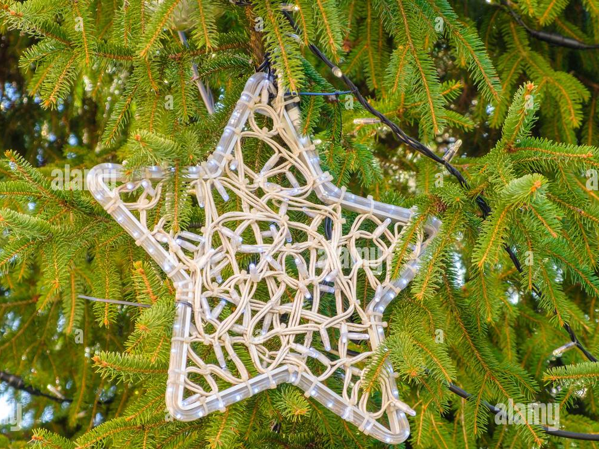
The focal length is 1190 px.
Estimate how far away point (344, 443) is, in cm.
176.0
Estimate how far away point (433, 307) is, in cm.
169.1
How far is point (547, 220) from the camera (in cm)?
151.4
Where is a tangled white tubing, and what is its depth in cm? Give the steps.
Location: (281, 272)
Edge pixels: (209, 157), (384, 441)
Size in the image = sqrt((384 - 209)^2 + (441 - 157)^2) = 334 px
Physical size ≈ 46.0 cm
Distance = focal length * physical size / size in the image = 1190 * 46.0 / 334 = 163.9 cm
